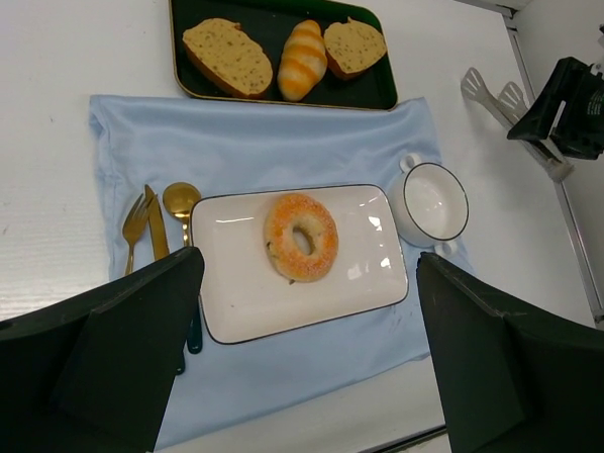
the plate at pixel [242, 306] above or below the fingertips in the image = Below.
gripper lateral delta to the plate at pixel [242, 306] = 0.08m to the left.
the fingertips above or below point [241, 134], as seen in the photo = Below.
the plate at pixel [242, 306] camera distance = 0.42m.
